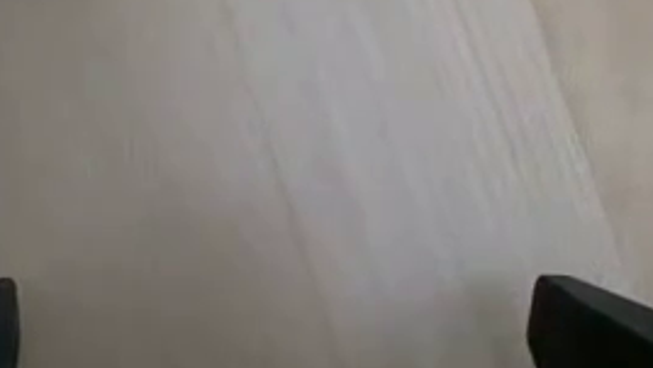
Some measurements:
Checking: how far is pixel (159,174) from my camera right now?
A. 12 centimeters B. 3 centimeters C. 6 centimeters
Answer: A
Please determine how far apart pixel (159,174) and pixel (598,176) are.
A. 7 centimeters B. 11 centimeters C. 19 centimeters
Answer: A
How far away from the viewer does pixel (400,327) sit?
A. 6 centimeters B. 12 centimeters C. 24 centimeters
Answer: B
i need the depth for pixel (598,176)
A. 7 centimeters B. 23 centimeters C. 13 centimeters
Answer: C
Please report the distance between the lens and pixel (118,132).
A. 20 centimeters B. 7 centimeters C. 4 centimeters D. 12 centimeters
Answer: D
